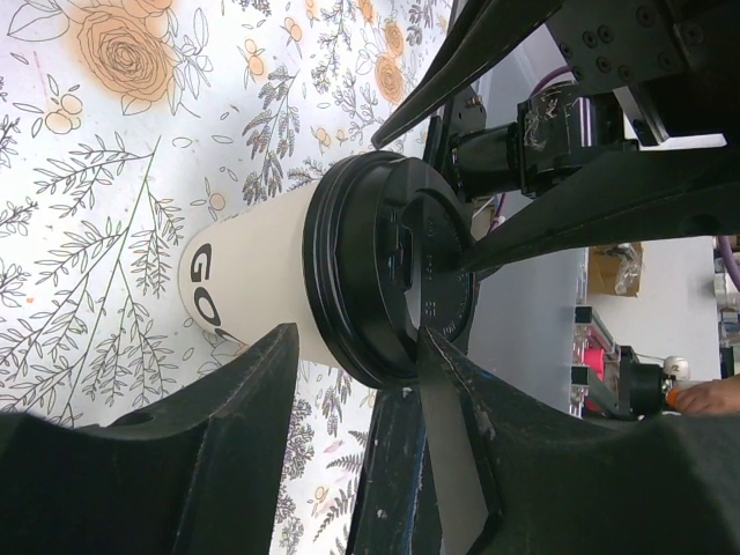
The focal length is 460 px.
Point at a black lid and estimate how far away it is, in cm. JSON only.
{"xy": [384, 231], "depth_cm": 14.8}
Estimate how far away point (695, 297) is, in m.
2.042
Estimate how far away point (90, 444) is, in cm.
4.1
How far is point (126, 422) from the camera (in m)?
0.073
